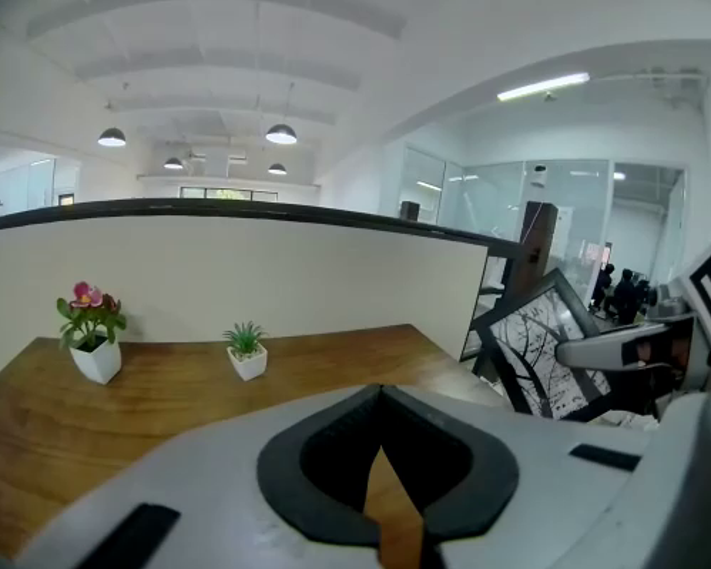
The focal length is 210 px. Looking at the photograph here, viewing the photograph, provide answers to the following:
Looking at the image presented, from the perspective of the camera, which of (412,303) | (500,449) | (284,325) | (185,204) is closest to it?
(500,449)

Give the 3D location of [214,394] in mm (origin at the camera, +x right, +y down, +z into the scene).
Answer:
(-218, 167, 281)

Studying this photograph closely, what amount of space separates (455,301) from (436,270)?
14.8 centimetres

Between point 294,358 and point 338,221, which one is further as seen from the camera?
point 338,221

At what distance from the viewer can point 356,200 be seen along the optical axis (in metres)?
3.492

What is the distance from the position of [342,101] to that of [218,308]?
13.608 ft

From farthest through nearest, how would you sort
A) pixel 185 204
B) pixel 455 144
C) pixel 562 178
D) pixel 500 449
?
1. pixel 455 144
2. pixel 562 178
3. pixel 185 204
4. pixel 500 449

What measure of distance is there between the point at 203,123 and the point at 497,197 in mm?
5773

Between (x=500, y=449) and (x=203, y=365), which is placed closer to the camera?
(x=500, y=449)

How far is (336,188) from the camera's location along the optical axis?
13.592 feet

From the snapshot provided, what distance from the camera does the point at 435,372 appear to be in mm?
386

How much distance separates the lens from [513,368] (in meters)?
0.186

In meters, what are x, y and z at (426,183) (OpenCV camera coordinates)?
(1.148, -1.666, 3.189)

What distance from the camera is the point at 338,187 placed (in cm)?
407.3

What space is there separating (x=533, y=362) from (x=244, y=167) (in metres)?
5.783

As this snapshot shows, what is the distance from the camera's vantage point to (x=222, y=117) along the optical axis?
328.8cm

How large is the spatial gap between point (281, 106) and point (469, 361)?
4.708m

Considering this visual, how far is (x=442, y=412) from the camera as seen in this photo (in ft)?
0.237

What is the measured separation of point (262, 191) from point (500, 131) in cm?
498.7

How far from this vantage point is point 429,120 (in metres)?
1.837

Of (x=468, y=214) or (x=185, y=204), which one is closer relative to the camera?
(x=185, y=204)

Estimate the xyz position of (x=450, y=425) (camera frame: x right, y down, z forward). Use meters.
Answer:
(0.032, 0.049, 0.062)

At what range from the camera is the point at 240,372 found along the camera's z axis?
1.038ft
